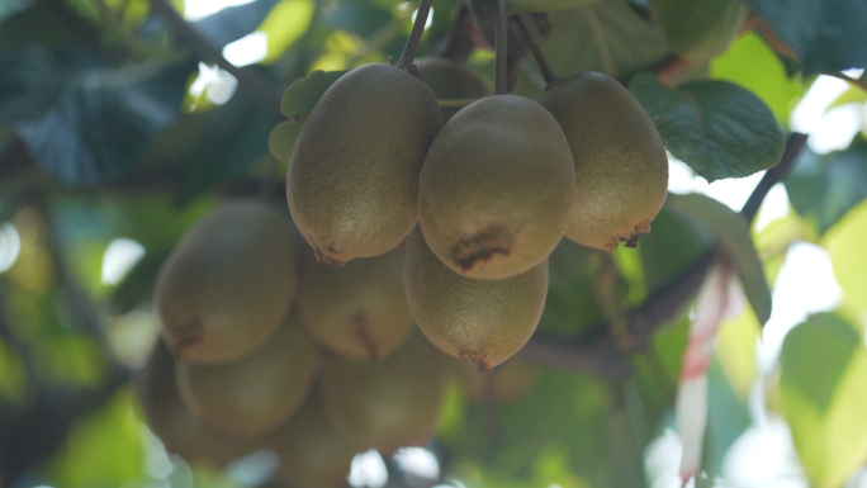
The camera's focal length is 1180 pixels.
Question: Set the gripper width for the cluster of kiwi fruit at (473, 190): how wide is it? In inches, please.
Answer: Probably around 4.5 in.

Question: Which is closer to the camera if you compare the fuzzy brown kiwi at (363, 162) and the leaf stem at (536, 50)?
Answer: The fuzzy brown kiwi is closer.

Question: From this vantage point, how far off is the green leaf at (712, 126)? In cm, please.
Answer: Its depth is about 42.2 cm.

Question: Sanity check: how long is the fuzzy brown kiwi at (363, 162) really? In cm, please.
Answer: Around 6.2 cm, longest side.

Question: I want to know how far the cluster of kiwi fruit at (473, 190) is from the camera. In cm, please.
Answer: Somewhere near 33.3 cm.

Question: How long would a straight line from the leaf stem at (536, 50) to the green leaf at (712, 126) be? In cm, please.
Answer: Just about 7.1 cm.

